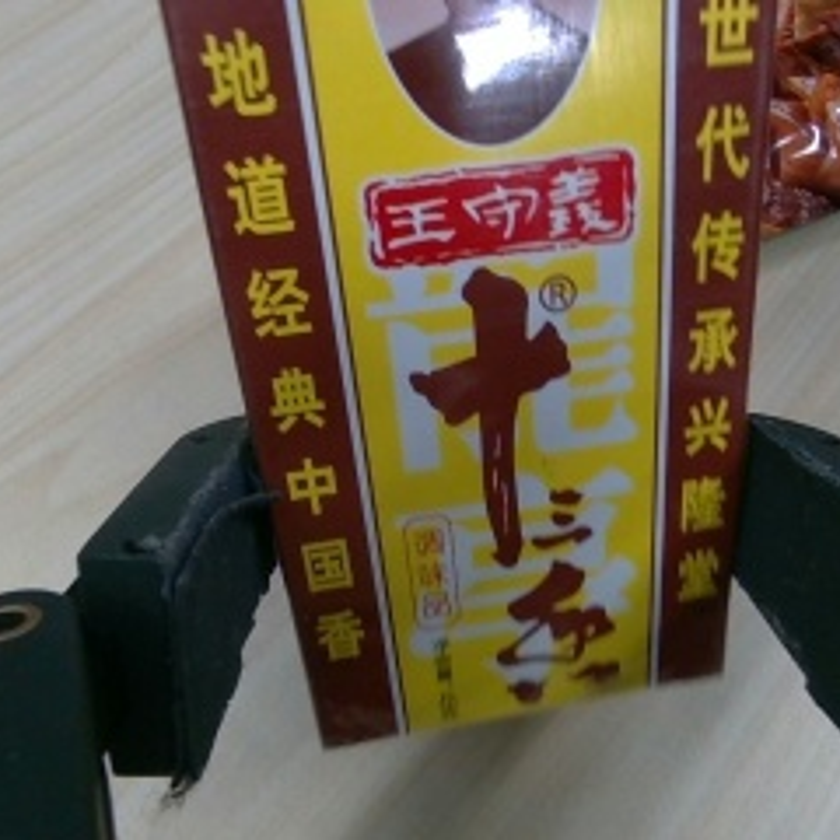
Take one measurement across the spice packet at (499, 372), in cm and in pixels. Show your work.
Real size ≈ 5.6 cm
Edge pixels: (239, 372), (743, 372)
Apparent size = 743 - 239 = 504 px
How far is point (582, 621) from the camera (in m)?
0.095
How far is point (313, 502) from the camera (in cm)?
8.6
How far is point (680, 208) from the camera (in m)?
0.078
